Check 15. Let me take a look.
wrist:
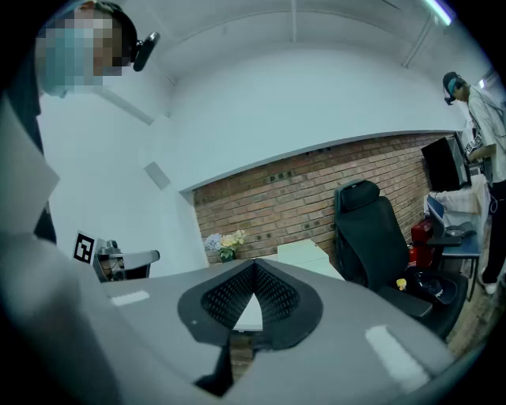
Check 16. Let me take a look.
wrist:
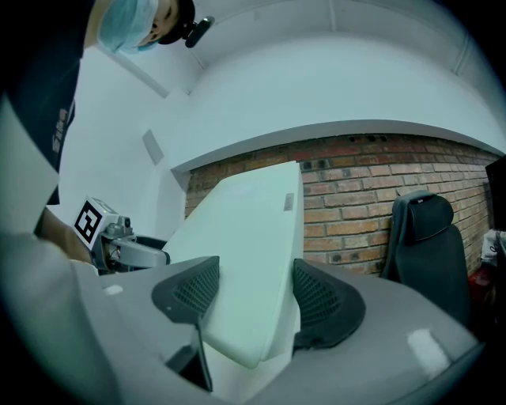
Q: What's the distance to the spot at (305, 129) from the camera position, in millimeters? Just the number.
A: 424
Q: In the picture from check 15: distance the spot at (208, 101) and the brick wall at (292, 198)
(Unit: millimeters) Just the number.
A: 1187
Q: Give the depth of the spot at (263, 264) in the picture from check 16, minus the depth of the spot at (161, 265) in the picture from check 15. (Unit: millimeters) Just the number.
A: -555
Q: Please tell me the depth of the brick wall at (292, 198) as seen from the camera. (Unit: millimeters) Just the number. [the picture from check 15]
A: 853
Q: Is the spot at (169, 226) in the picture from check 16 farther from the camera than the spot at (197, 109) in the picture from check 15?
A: no
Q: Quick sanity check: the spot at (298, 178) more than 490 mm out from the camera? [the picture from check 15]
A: yes
